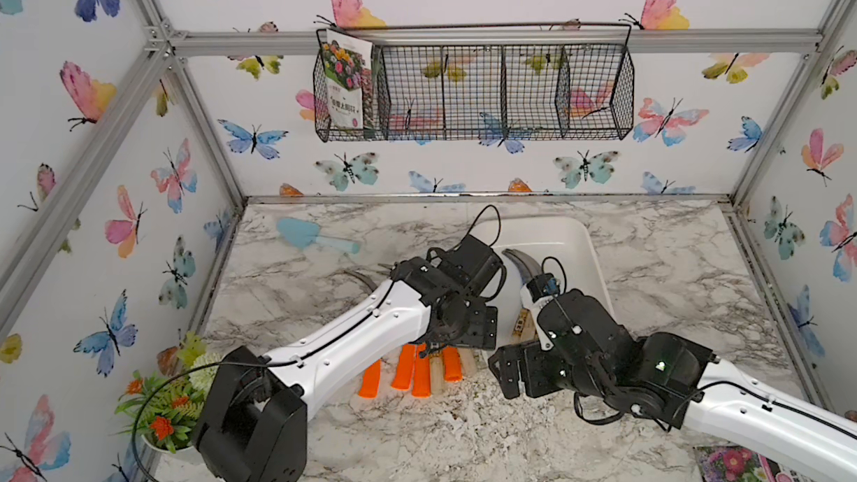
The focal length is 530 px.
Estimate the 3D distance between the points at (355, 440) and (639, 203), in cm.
81.2
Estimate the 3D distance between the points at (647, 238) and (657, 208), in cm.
9.9
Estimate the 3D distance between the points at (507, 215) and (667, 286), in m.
0.376
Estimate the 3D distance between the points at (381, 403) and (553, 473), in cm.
31.2
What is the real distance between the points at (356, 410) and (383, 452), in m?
0.089
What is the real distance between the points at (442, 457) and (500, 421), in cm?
11.4
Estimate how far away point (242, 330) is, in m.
1.015
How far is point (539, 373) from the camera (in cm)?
65.5
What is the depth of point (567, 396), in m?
0.930
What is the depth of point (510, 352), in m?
0.660
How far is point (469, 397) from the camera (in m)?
0.929
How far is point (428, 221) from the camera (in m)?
1.201
